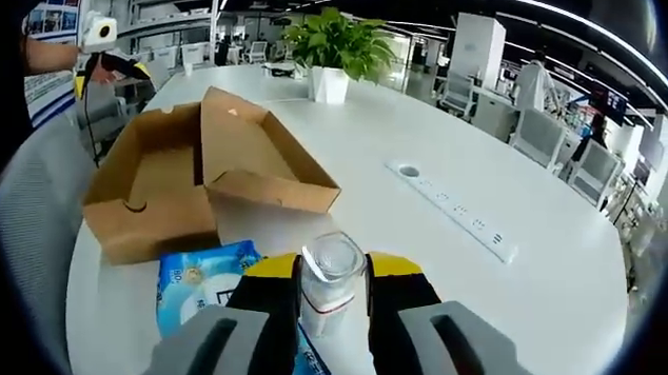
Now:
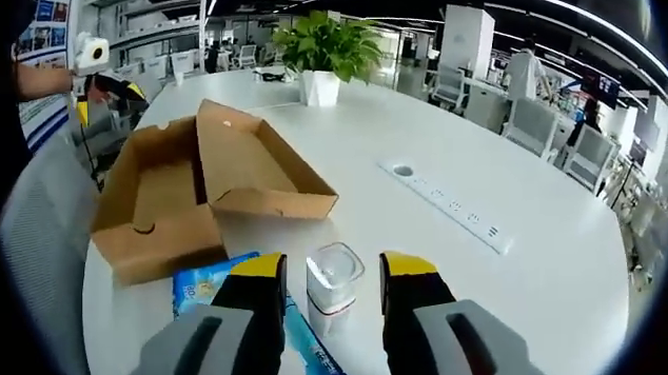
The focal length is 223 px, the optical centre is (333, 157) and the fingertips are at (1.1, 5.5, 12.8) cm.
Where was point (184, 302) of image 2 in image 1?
[170, 287]
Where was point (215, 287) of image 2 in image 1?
[205, 274]
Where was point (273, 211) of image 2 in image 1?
[274, 200]
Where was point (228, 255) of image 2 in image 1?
[220, 241]
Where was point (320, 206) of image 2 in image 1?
[321, 199]
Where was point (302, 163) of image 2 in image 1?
[306, 155]
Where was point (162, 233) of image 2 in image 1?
[155, 213]
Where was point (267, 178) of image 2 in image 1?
[268, 166]
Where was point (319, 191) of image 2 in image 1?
[321, 182]
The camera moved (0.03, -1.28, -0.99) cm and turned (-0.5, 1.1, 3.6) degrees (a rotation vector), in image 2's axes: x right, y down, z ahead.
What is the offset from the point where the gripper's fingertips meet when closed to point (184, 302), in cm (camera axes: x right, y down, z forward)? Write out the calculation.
Same point in image 1: (170, 287)
Lens distortion: noticeable, but triangulation still works here
With the camera's turn undone = (170, 287) rotated by (0.5, -1.1, -3.6) degrees = (173, 296)
Shift in x = 173 - 184 = -11 px
Pixels from centre = 173 - 333 = -160 px
Depth = (focal length * move right - pixels from centre * move ahead) / shift = (223 * 0.03 - (-160) * (-0.99)) / (-11) = (6.69 - 158.4) / (-11) = -151.71 / (-11) = 13.8 cm
Right of the camera ≈ -13.7 cm
Down from the camera ≈ 13.5 cm
Offset = (right, down, depth) - fingertips = (-13.7, 13.5, 13.8) - (1.1, 5.5, 12.8) = (-14.8, 8.0, 1.0) cm
Between the fingers? no
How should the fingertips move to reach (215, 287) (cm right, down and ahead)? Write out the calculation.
Same point in image 1: (205, 274)
Lens distortion: too large to triangulate
Estimated depth ≈ 16.1 cm
Right of the camera ≈ -11.0 cm
Down from the camera ≈ 12.1 cm
Offset = (right, down, depth) - fingertips = (-11.0, 12.1, 16.1) - (1.1, 5.5, 12.8) = (-12.1, 6.6, 3.3) cm
Between the fingers? no
